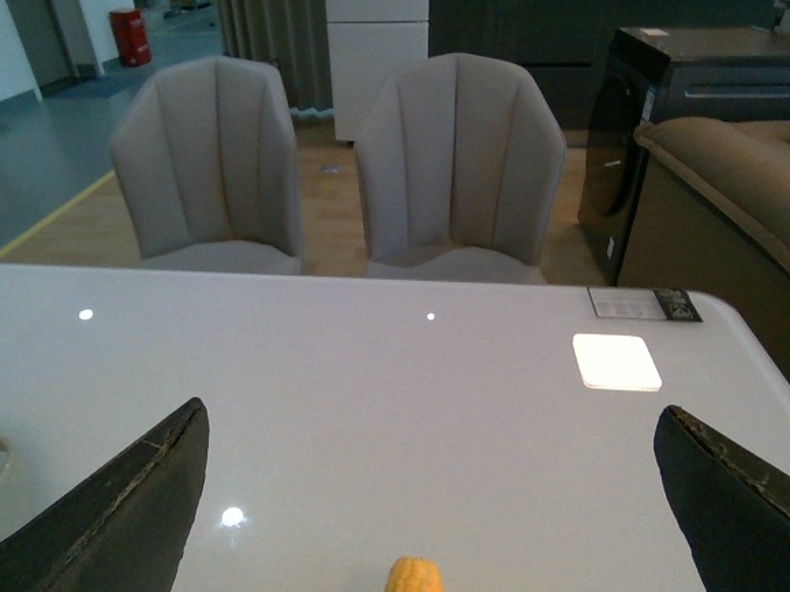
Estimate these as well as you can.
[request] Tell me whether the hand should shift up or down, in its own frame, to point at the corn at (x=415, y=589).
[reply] down
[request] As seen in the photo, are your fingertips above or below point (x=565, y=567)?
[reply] above
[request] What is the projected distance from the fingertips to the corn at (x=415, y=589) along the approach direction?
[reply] about 13.7 cm
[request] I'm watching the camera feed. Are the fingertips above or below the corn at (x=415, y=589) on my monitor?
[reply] above
